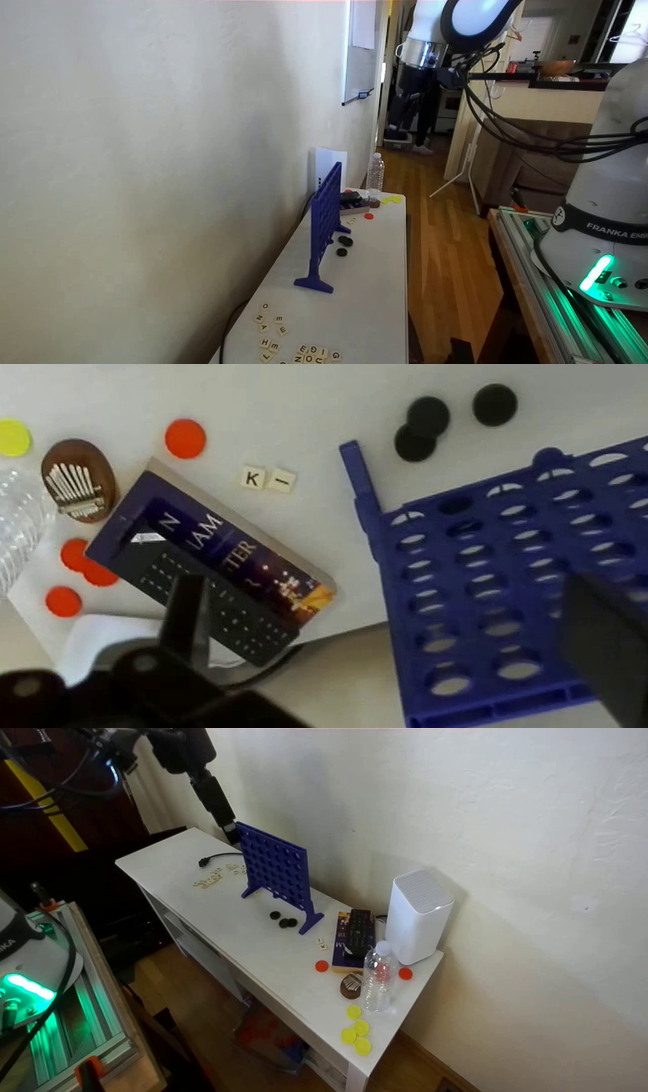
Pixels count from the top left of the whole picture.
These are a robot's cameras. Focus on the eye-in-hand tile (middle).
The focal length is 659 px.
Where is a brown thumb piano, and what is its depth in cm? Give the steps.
Location: (78, 480)
Endpoints: (58, 443), (102, 519)
Span in the image = √((102 − 58)² + (519 − 443)²) = 88 px
Physical span ≈ 7.0 cm
Distance = focal length × physical span ÷ span in the image = 659 × 7.0 ÷ 88 = 52.4 cm
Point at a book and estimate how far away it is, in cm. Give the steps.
Location: (260, 554)
Endpoints: (118, 505), (293, 621)
Span in the image = √((293 − 118)² + (621 − 505)²) = 210 px
Physical span ≈ 17.5 cm
Distance = focal length × physical span ÷ span in the image = 659 × 17.5 ÷ 210 = 54.9 cm
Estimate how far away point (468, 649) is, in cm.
35.2
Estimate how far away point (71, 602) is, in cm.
60.7
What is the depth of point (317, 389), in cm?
49.7
